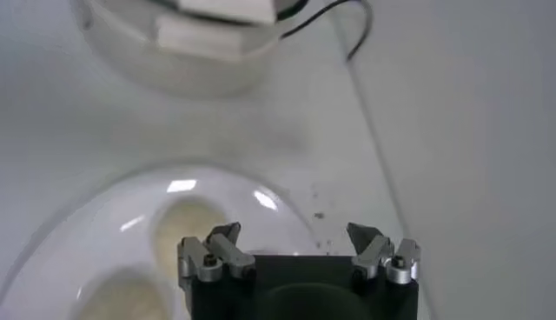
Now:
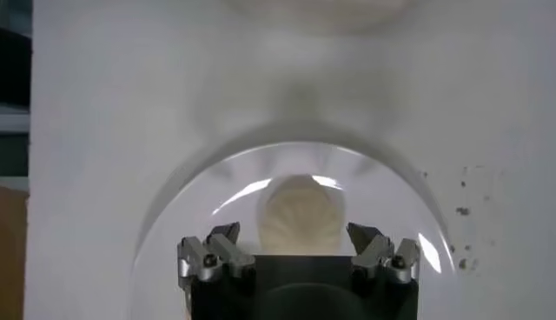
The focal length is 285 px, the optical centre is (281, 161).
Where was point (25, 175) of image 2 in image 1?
out of view
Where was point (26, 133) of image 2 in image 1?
out of view
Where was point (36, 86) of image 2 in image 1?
out of view
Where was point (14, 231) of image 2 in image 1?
out of view
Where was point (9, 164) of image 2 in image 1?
out of view
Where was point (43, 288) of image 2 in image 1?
out of view
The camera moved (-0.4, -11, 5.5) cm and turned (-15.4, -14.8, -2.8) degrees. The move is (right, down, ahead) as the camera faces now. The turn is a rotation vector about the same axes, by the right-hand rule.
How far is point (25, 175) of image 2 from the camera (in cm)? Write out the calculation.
In image 1: out of view, so can't triangulate
Depth ≈ 75.6 cm
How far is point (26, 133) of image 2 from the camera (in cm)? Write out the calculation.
In image 1: out of view, so can't triangulate
Depth ≈ 73.7 cm
